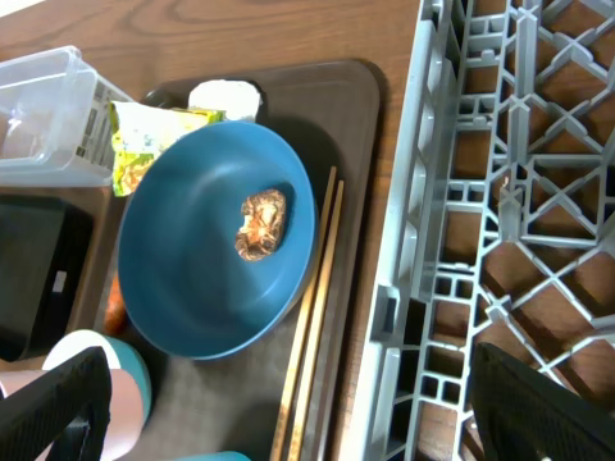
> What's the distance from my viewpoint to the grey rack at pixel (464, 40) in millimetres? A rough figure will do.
317 millimeters
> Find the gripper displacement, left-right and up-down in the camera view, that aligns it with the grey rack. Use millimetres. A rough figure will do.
right 130 millimeters / up 71 millimeters
